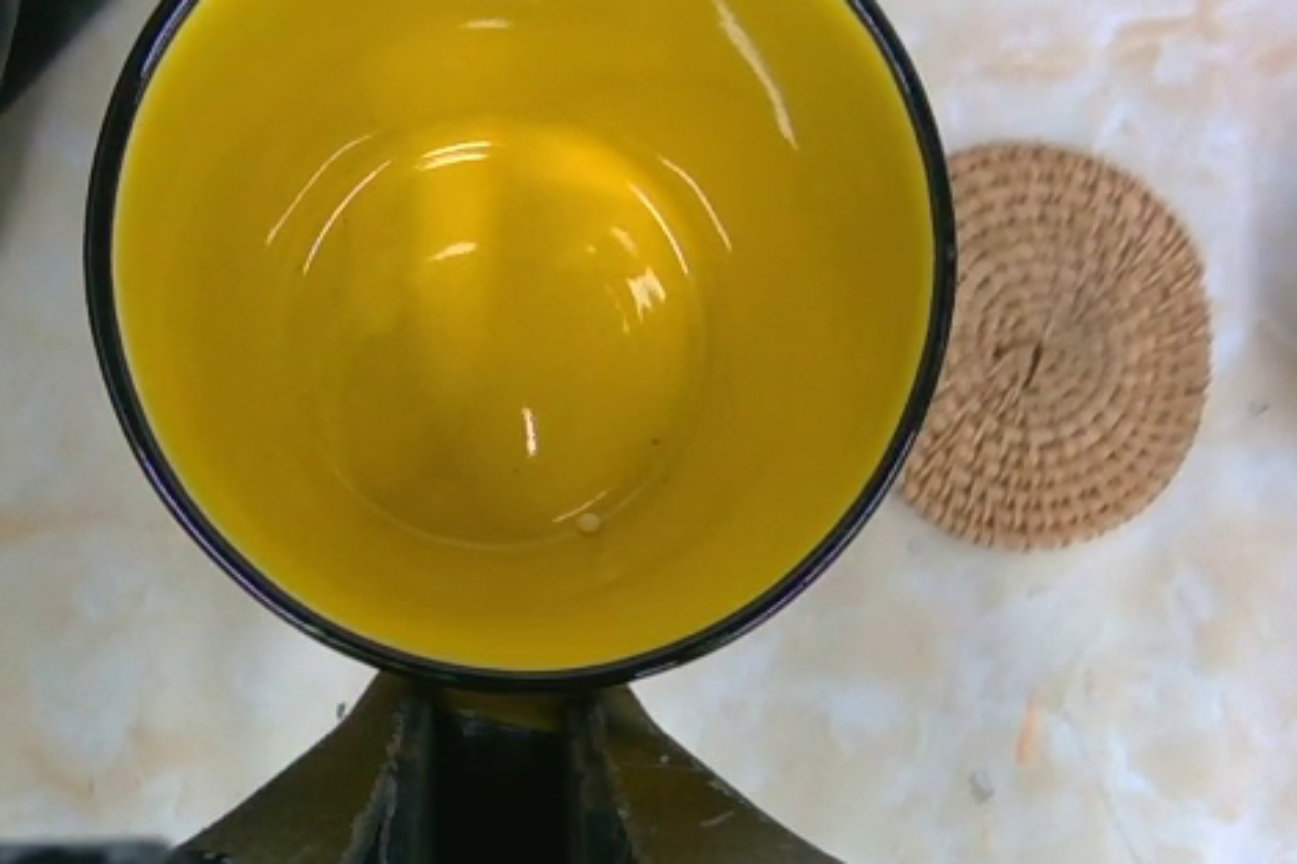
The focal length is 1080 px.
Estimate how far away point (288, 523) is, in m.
0.123
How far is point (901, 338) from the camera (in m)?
0.115
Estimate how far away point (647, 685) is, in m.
0.254
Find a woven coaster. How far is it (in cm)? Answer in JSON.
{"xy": [1066, 415], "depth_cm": 26.1}
